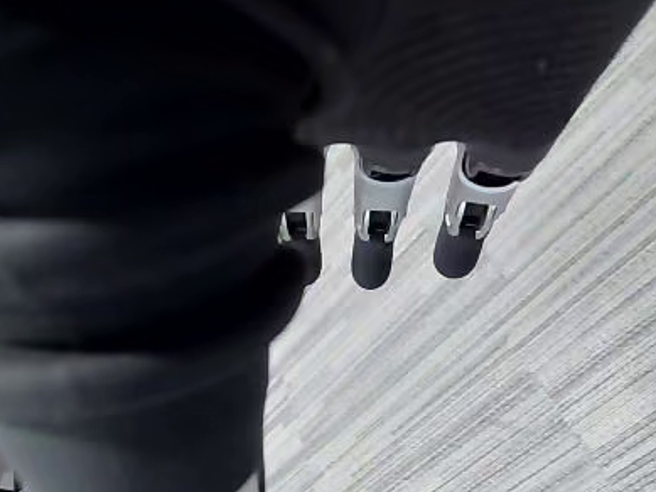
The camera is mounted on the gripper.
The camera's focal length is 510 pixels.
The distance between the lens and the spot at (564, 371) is 60.0 cm.
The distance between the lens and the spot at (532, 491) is 56.5 cm.
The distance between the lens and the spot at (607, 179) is 66.5 cm.
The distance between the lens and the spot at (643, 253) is 60.1 cm.
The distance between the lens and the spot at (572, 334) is 61.3 cm.
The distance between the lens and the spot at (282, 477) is 85.6 cm.
